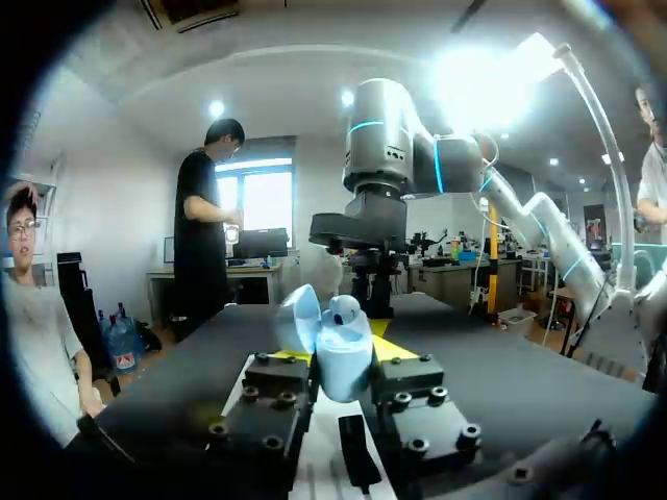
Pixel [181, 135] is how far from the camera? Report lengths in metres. 1.98
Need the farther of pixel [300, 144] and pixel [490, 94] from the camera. pixel [300, 144]
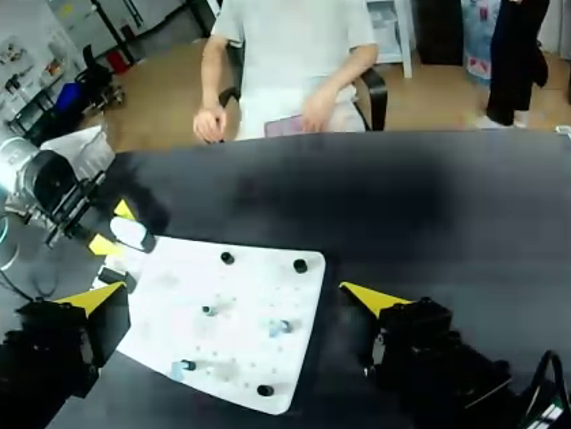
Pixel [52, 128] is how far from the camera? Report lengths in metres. 2.07
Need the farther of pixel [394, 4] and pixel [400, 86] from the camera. pixel [400, 86]
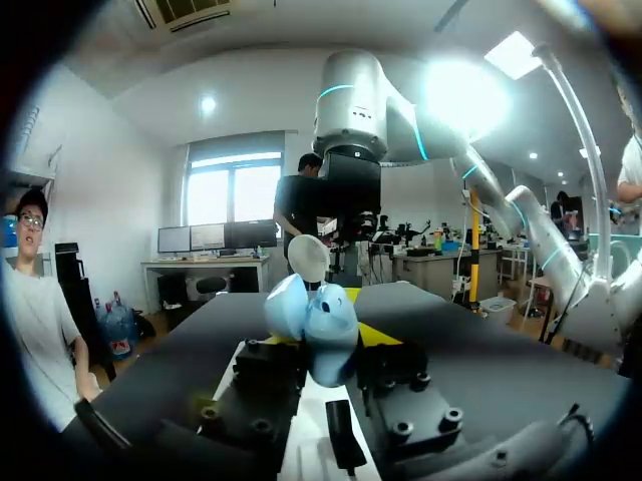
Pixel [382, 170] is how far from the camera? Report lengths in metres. 2.80
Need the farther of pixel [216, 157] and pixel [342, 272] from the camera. pixel [216, 157]
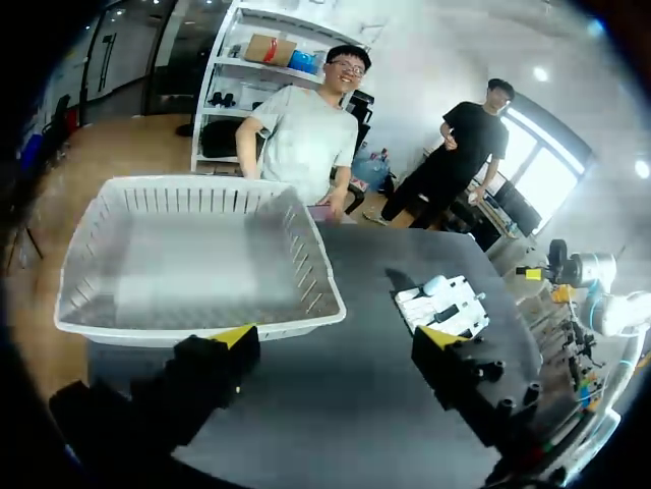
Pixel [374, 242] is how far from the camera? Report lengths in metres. 0.46
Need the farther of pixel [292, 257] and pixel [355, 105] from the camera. pixel [355, 105]
